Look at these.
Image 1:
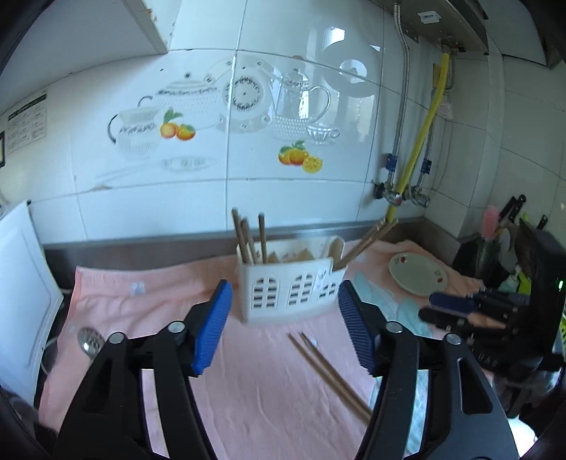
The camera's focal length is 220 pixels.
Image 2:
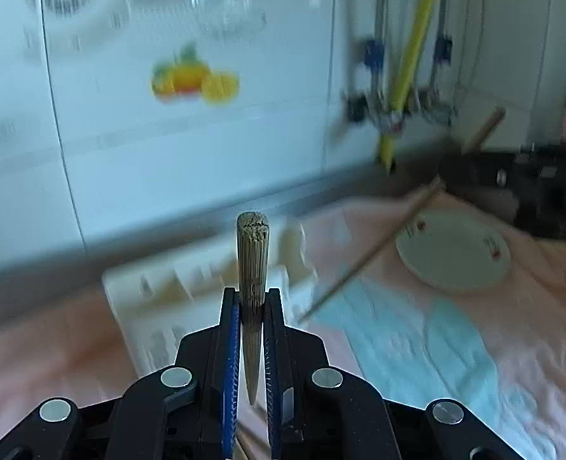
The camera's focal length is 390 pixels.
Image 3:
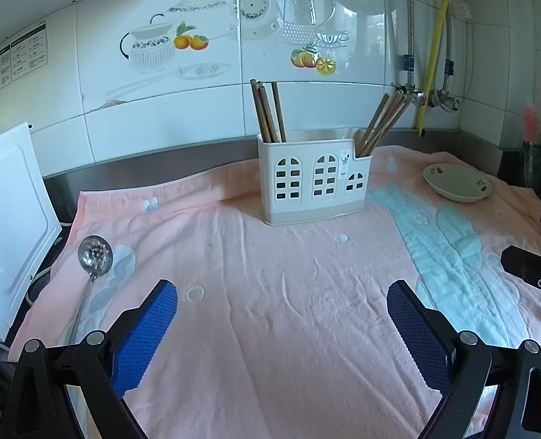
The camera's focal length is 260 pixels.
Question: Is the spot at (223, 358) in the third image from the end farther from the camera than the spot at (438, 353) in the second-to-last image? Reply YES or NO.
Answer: NO.

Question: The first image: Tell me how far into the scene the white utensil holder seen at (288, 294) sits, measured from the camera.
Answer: About 353 mm.

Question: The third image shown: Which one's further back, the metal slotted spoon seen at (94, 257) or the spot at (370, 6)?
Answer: The spot at (370, 6).

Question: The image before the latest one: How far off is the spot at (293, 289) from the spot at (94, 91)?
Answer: About 266 mm.

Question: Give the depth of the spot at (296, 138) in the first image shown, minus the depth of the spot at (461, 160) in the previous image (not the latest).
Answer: 217 mm.

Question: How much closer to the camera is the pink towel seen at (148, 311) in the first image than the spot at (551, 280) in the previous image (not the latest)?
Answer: 152 mm.

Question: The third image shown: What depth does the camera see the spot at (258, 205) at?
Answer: About 498 mm.

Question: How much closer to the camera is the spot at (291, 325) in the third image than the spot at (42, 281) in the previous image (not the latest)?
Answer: 79 mm.

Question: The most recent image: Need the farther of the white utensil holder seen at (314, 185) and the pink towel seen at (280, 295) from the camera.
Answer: The white utensil holder.

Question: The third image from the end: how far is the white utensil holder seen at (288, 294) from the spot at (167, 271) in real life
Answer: About 252 mm.

